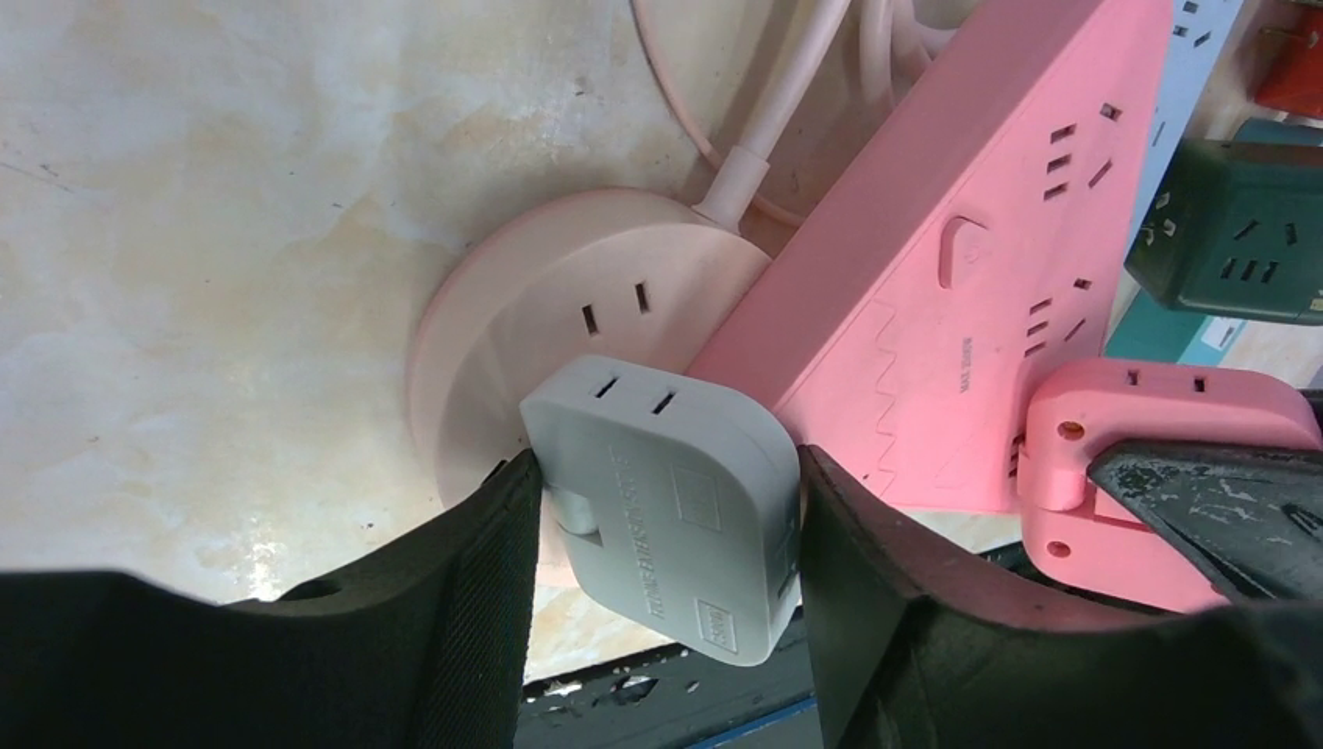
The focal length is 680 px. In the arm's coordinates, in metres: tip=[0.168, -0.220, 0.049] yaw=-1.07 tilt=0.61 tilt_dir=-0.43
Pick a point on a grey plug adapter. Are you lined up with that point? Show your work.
Grey plug adapter: pixel (668, 459)
Where the gripper would land if it went straight down: (672, 462)
Gap right in the image: about -0.014 m
Gap up in the image: about 0.021 m
Image right, in the arm's axes = (cos(yaw), sin(yaw)) = (cos(-1.07), sin(-1.07)) = (0.480, -0.877)
Image up, in the arm's axes = (-sin(yaw), cos(yaw)) = (0.877, 0.480)
Move = gap right * image right + gap up * image up = -0.014 * (0.480, -0.877) + 0.021 * (0.877, 0.480) = (0.012, 0.022) m
New position = tip + move = (0.168, -0.220) + (0.012, 0.022) = (0.180, -0.198) m
Distance to move = sqrt(0.012^2 + 0.022^2) = 0.025 m
Lined up (within 0.02 m)? 0.025 >= 0.02, so no
